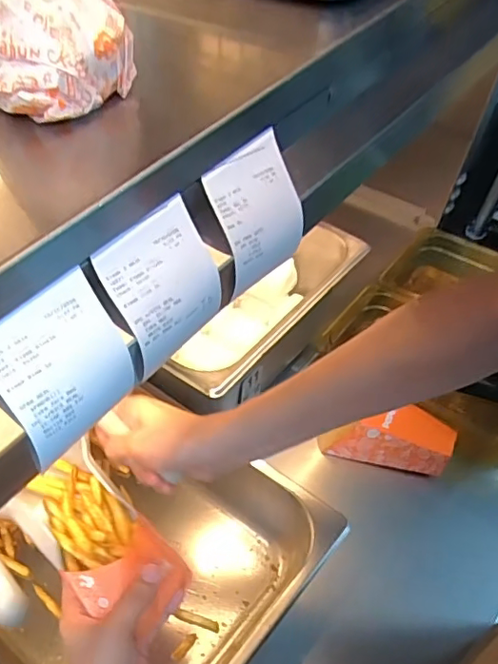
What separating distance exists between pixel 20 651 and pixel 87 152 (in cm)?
45.9

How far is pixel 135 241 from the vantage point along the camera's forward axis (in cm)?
34.4

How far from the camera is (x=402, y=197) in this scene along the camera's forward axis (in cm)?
102.9

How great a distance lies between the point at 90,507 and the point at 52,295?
0.208m

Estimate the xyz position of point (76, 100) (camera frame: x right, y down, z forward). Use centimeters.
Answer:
(-10.6, -13.0, 35.2)

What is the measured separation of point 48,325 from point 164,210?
0.355 ft

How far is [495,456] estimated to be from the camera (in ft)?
2.428

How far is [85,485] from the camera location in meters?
0.446

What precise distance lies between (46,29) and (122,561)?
350 millimetres

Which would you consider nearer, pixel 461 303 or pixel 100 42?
pixel 100 42

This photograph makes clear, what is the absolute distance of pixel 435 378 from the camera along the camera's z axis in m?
0.432

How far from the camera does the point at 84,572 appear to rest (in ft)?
1.282

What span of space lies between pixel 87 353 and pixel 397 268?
0.762 m

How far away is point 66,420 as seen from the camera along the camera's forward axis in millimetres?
296

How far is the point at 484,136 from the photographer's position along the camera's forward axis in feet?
3.214

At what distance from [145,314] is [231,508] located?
34.2 cm

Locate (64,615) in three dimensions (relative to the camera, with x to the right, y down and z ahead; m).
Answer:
(-0.147, 0.226, 0.382)

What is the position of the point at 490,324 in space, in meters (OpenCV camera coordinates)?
(0.161, 0.004, 0.411)

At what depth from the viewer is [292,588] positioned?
0.472 meters
